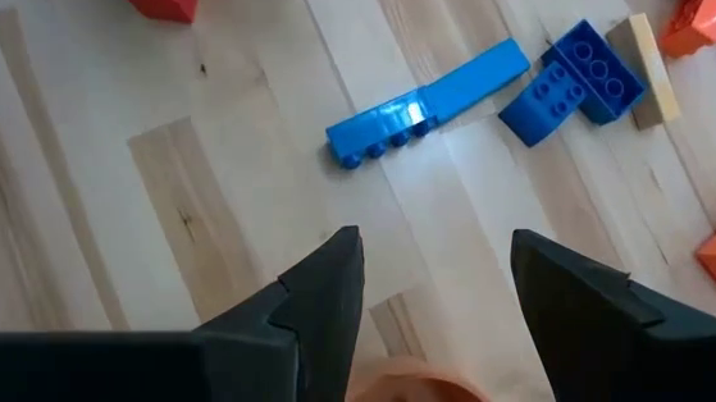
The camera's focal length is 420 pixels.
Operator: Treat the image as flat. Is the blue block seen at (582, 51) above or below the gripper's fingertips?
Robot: above
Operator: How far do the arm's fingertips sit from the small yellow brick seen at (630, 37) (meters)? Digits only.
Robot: 0.251
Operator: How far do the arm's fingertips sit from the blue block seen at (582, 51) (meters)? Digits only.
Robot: 0.226
